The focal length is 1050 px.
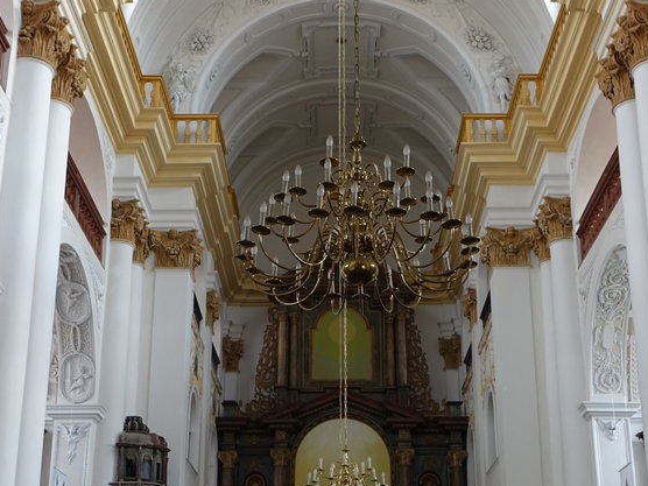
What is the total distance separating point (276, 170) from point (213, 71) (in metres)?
5.83

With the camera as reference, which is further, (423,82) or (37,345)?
(423,82)

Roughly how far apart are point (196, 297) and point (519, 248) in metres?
5.07

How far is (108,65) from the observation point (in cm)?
1229

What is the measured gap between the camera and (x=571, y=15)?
38.1 feet

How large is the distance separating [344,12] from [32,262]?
9.61 metres

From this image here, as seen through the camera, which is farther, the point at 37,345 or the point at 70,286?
the point at 70,286

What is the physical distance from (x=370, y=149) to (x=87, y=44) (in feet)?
36.4

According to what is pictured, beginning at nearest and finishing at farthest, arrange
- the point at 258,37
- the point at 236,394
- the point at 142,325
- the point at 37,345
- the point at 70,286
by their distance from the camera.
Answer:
the point at 37,345
the point at 70,286
the point at 142,325
the point at 258,37
the point at 236,394

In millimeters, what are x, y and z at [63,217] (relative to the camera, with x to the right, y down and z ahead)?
(-2636, -251, 10755)

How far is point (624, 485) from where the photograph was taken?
39.3 feet

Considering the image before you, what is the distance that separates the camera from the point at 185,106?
52.9 feet

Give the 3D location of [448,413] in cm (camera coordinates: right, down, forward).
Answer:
(245, 336, 2052)

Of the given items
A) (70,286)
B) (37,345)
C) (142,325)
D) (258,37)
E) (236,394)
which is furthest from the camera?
(236,394)

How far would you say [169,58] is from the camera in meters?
16.3

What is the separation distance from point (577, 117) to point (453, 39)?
14.0 ft

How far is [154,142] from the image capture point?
14.4 metres

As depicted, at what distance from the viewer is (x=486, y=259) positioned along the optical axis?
15134mm

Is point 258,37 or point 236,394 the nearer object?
point 258,37

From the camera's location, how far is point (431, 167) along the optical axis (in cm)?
2135

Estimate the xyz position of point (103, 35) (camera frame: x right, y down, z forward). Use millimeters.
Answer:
(-2398, -2245, 11663)

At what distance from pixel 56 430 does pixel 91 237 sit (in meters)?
2.33

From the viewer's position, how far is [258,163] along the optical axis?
21.8 m
